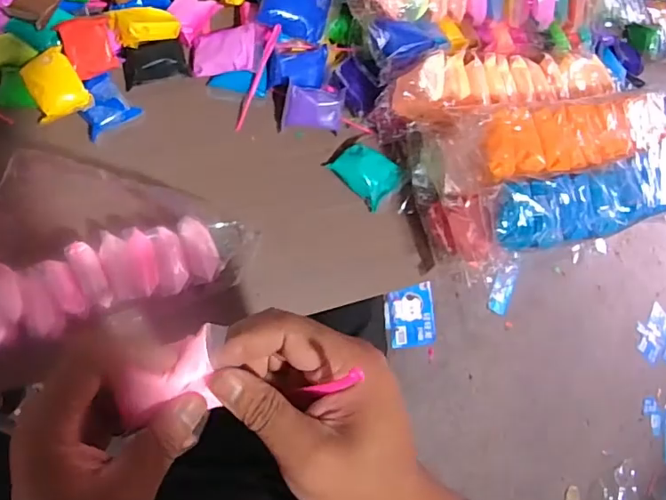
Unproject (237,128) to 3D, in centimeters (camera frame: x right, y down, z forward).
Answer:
(-8.6, -11.3, 49.4)

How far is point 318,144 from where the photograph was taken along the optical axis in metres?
0.518

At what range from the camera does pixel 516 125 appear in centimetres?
41.3

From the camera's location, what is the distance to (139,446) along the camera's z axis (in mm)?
238

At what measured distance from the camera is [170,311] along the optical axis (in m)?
0.465

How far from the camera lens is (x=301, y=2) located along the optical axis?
48.3 centimetres

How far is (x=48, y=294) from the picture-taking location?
0.374m

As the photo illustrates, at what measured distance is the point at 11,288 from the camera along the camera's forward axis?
1.199 ft

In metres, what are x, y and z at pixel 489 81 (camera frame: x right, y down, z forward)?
(0.146, -0.150, 0.465)

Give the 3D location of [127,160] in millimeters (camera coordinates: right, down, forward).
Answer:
(-182, -82, 460)

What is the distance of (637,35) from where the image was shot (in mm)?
676

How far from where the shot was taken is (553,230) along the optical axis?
1.355ft
